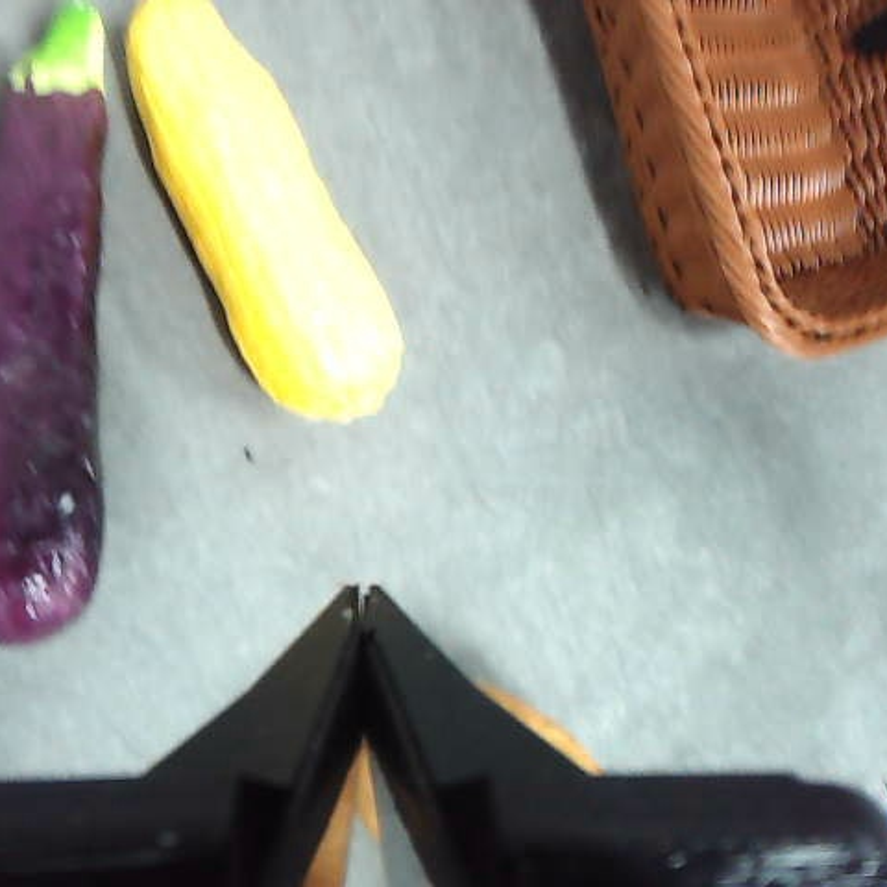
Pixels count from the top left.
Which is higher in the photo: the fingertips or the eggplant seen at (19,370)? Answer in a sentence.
The eggplant seen at (19,370) is higher in the photo.
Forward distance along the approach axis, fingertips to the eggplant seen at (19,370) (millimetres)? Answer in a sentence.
The approach depth from the fingertips to the eggplant seen at (19,370) is about 83 mm.
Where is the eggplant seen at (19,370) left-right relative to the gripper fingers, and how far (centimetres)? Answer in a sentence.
To be in line with the eggplant seen at (19,370), the fingertips should slide 8.3 cm to the left.
